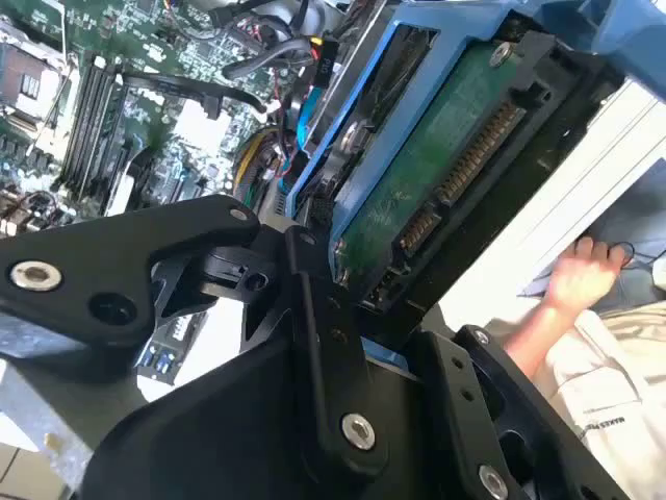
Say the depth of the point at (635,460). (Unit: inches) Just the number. 22.5
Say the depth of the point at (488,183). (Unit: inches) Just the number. 3.6
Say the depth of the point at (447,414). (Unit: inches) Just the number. 3.2
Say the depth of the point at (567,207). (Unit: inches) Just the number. 19.2
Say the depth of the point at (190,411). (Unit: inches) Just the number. 2.4
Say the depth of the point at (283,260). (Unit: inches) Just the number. 4.3
